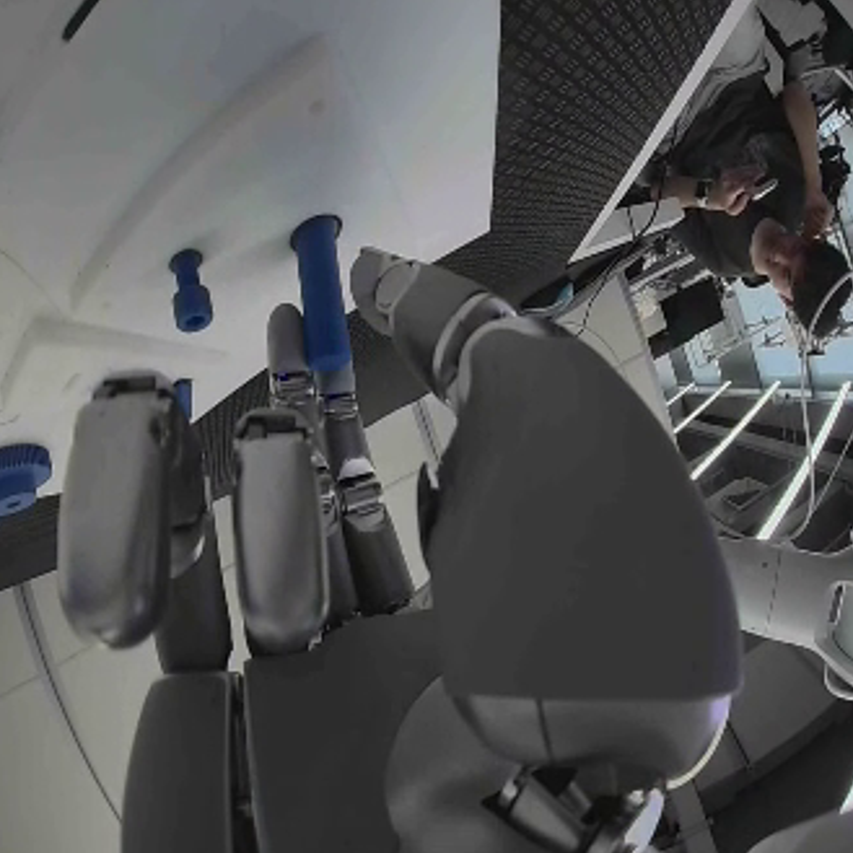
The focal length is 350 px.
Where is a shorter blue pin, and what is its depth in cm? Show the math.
Pixel: (193, 289)
Endpoints: (188, 249), (194, 332)
Apparent size = √((194 − 188)² + (332 − 249)²) = 83 px
True size ≈ 2.4 cm
Distance from the camera = focal length × true size ÷ apparent size = 350 × 2.4 ÷ 83 = 10.1 cm
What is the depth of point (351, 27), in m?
0.066
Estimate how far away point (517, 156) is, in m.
0.163
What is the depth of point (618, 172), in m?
0.222
